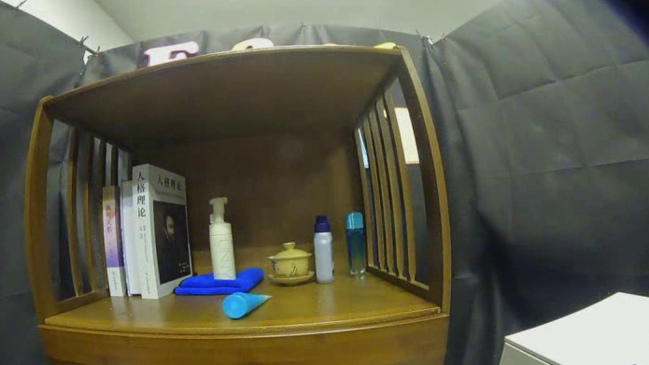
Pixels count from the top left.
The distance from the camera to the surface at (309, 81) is 45cm.
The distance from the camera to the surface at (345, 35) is 143cm.
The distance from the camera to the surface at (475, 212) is 113cm.
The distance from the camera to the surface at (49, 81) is 85cm.
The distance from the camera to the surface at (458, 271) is 110cm.
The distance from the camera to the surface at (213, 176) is 66cm.
